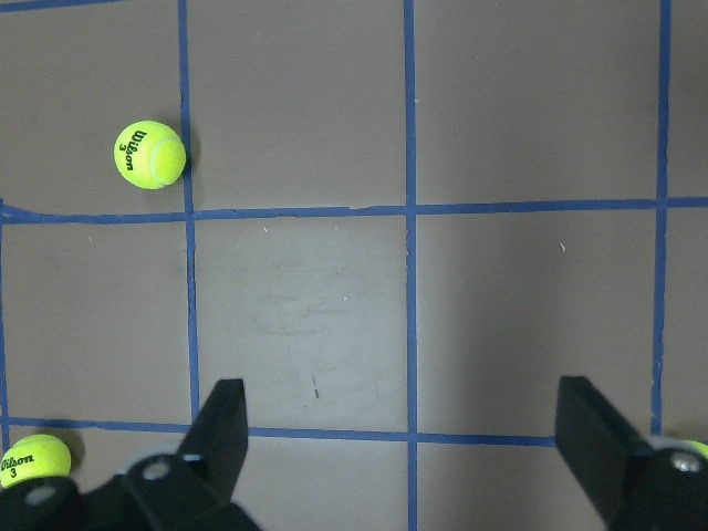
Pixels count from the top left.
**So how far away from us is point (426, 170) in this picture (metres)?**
Looks like 0.520 metres.

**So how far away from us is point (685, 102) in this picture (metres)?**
Looks like 0.485 metres.

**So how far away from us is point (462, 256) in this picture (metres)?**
Looks like 0.521 metres.

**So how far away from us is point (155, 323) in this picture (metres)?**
Looks like 0.568 metres.

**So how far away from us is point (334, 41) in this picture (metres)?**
Looks like 0.524 metres.

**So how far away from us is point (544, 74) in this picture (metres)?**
Looks like 0.500 metres.

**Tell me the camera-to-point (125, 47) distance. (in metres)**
0.553 metres or so.

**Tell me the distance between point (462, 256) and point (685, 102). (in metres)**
Estimated: 0.252 metres.

